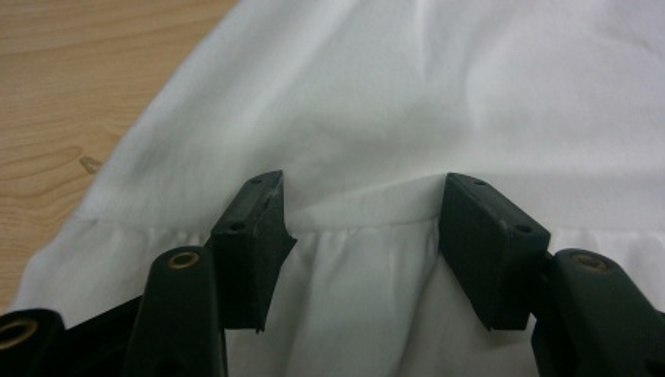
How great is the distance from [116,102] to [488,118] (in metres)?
0.144

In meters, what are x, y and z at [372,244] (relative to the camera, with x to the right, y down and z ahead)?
(0.011, 0.015, 0.095)

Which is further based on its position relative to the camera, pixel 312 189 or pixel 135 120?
pixel 135 120

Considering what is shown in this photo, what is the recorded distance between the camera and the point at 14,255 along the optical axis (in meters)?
0.110

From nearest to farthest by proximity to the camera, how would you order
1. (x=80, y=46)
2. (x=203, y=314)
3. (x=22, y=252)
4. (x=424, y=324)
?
(x=203, y=314)
(x=424, y=324)
(x=22, y=252)
(x=80, y=46)

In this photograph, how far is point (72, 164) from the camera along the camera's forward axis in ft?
0.411

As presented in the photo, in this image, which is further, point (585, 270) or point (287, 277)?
point (287, 277)

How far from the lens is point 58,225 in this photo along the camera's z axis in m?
0.106

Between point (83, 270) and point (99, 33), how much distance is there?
124mm

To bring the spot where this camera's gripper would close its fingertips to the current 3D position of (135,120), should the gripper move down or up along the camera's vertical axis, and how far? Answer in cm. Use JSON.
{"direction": "up", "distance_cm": 3.3}

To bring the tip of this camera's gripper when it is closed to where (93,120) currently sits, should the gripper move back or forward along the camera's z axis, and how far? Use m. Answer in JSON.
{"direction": "forward", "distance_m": 0.021}

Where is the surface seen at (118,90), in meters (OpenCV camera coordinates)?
(-0.090, -0.041, 0.142)

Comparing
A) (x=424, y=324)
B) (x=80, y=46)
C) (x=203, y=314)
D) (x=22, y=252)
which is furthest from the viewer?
(x=80, y=46)

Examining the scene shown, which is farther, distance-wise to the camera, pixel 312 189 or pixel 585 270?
pixel 312 189

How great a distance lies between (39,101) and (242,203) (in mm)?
120

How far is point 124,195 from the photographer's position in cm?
10.1

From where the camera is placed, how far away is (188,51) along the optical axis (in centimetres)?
15.2

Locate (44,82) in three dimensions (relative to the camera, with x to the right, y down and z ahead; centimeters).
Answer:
(-12.3, -4.6, 14.5)

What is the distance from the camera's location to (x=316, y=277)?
0.091 meters

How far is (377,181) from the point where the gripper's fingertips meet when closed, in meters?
0.014

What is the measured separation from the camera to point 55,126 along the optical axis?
134 mm

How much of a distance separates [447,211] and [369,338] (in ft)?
0.132

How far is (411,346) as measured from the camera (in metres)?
0.083

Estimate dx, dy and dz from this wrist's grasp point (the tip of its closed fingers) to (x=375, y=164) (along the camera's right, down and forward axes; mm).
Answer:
(4, -15, -6)

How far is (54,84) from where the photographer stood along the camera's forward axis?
0.144 m

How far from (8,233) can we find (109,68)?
0.077 m

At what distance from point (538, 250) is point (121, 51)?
178mm
